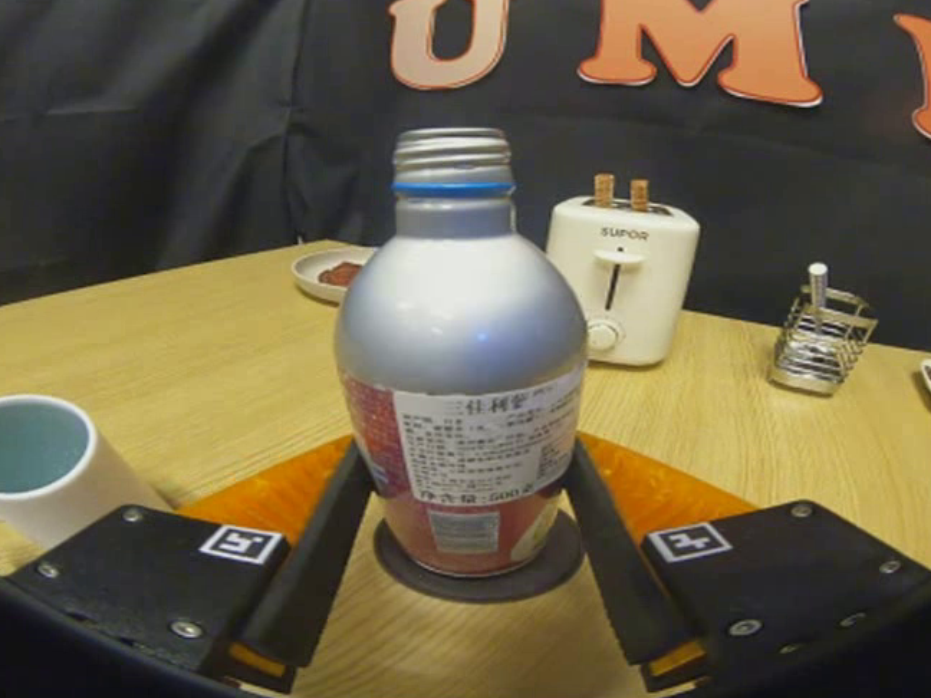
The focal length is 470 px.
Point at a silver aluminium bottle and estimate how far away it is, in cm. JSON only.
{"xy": [459, 349], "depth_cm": 9.6}
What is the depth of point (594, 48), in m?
0.669
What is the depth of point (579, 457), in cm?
13.0
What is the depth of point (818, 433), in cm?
27.9
